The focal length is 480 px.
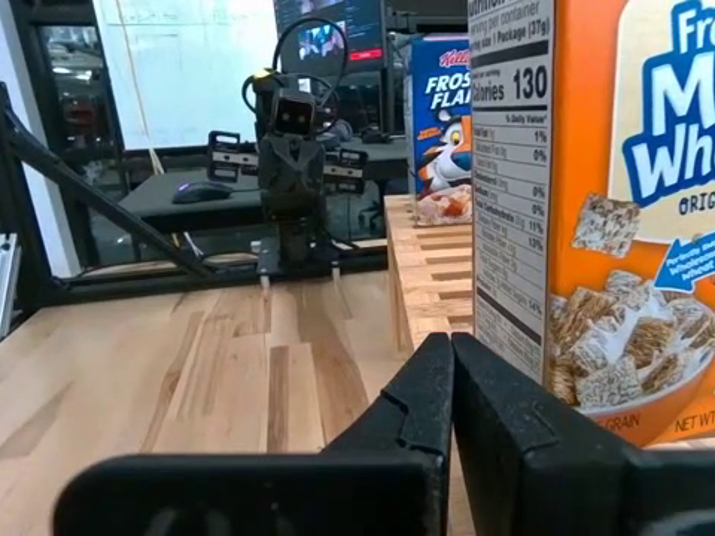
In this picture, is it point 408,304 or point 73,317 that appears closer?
point 408,304

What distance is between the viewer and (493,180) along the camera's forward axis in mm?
110

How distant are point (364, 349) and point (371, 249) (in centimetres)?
29.8

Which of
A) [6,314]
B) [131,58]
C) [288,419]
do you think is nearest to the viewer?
[288,419]

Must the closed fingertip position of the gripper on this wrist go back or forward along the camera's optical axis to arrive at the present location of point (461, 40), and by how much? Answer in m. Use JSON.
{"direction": "forward", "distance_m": 0.190}

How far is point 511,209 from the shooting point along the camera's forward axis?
0.104m

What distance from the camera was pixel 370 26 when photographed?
114.6 centimetres

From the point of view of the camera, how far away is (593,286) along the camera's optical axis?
0.094 m

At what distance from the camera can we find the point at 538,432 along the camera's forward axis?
0.061 m

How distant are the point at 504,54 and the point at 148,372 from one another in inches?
20.19

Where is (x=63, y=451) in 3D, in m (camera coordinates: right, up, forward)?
(-0.233, -0.147, 0.410)

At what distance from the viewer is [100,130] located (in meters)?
3.138

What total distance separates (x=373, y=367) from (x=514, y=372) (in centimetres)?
42.5

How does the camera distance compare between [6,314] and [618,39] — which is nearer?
[618,39]

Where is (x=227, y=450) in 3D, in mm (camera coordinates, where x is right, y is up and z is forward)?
(-101, -143, 392)

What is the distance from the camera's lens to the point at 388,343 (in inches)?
21.47

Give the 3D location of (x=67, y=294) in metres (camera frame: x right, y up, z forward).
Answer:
(-0.412, -0.037, 0.738)

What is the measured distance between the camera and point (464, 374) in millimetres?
83

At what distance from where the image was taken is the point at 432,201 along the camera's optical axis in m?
0.333

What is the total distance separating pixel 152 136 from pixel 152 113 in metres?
0.129

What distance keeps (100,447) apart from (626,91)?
0.449 m

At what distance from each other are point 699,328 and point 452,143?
0.239 metres

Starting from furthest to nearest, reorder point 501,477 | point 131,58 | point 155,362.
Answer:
point 131,58, point 155,362, point 501,477

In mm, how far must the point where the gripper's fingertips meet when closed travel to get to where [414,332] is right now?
77

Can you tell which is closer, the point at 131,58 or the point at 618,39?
the point at 618,39

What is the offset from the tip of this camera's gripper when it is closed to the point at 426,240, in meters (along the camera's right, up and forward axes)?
(0.023, 0.036, 0.200)

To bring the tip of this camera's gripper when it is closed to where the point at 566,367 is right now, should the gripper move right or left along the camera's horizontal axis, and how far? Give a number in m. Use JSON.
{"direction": "right", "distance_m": 0.022}
